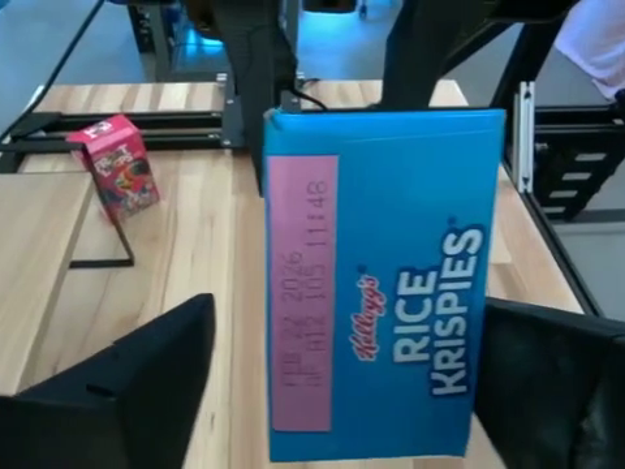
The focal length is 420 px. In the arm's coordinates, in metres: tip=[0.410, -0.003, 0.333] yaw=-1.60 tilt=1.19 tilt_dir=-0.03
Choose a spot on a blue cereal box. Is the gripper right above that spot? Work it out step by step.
Blue cereal box: at (379, 181)
Spot straight below the gripper: (323, 312)
Gap right in the image ≈ 0.008 m
Gap up in the image ≈ -0.004 m
Image right, in the arm's axes = (cos(yaw), sin(yaw)) = (cos(-1.60), sin(-1.60)) = (-0.029, -1.000)
Image up, in the arm's axes = (-sin(yaw), cos(yaw)) = (1.000, -0.029)
Move = gap right * image right + gap up * image up = 0.008 * (-0.029, -1.000) + (-0.004) * (1.000, -0.029) = (-0.004, -0.008) m
New position = tip + move = (0.410, -0.003) + (-0.004, -0.008) = (0.406, -0.011) m
Distance to move = sqrt((-0.004)^2 + (-0.008)^2) = 0.009 m
Lined up (within 0.02 m)? 0.009 < 0.02, so yes
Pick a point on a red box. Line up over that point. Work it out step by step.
Red box: at (113, 141)
Spot straight below the gripper: (323, 312)
Gap right in the image ≈ -0.203 m
Gap up in the image ≈ 0.355 m
Image right, in the arm's axes = (cos(yaw), sin(yaw)) = (cos(-1.60), sin(-1.60)) = (-0.029, -1.000)
Image up, in the arm's axes = (-sin(yaw), cos(yaw)) = (1.000, -0.029)
Move = gap right * image right + gap up * image up = -0.203 * (-0.029, -1.000) + 0.355 * (1.000, -0.029) = (0.361, 0.193) m
New position = tip + move = (0.410, -0.003) + (0.361, 0.193) = (0.771, 0.190) m
Distance to move = sqrt(0.361^2 + 0.193^2) = 0.409 m
Lined up to begin with (within 0.02 m)? 0.409 >= 0.02, so no
